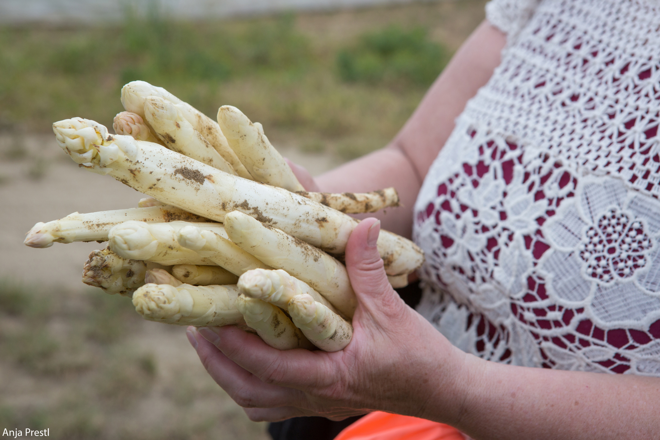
Question: is the bundle of white asparagus seen at (216, 226) over 300 mm wide
Answer: No.

Question: is the white asparagus spear seen at (219, 192) over 50 mm wide
Answer: No.

Question: What is the real-world size of the bundle of white asparagus seen at (216, 226) at its longest?
Answer: 230 mm.

